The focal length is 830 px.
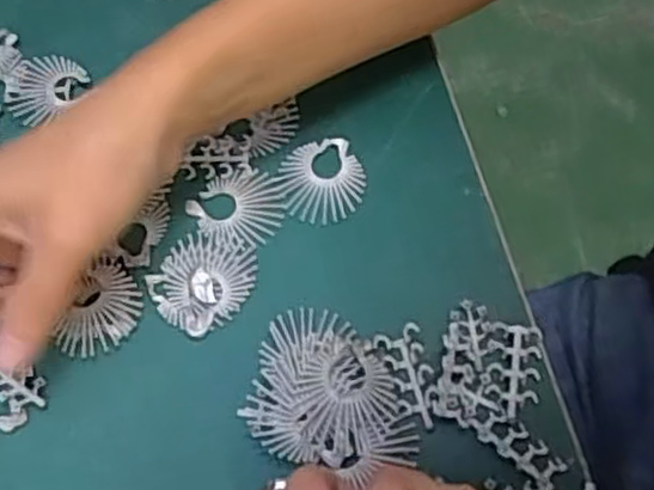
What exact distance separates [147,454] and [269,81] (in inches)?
6.26

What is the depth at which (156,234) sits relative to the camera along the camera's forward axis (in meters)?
0.377

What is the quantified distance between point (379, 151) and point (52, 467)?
0.649ft

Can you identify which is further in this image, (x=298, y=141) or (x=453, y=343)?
(x=298, y=141)

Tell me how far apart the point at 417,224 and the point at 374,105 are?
0.216 feet

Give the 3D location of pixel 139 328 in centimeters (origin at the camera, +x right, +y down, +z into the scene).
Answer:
(-8.1, 3.5, 35.9)

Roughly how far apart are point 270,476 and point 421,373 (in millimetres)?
72

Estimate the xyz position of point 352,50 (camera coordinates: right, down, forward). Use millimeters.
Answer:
(11, -85, 354)

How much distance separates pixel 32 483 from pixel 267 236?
5.48 inches

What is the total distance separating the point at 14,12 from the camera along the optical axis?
17.16 inches

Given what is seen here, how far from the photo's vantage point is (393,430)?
335 mm

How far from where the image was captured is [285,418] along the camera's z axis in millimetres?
330

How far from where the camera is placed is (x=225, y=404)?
1.137 ft

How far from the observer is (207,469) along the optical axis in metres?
0.339

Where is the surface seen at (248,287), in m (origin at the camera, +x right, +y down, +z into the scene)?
(-0.035, 0.018, 0.365)

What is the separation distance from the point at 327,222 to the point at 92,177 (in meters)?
0.122

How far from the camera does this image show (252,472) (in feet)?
1.101

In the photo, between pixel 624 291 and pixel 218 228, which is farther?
pixel 624 291

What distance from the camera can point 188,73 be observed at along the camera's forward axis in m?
0.303

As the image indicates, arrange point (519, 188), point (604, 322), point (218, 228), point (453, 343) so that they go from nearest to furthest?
point (453, 343) → point (218, 228) → point (604, 322) → point (519, 188)

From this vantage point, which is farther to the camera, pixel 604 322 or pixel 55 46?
pixel 604 322

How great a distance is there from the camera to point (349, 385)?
335mm

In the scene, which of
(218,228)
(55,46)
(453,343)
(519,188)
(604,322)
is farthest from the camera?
(519,188)
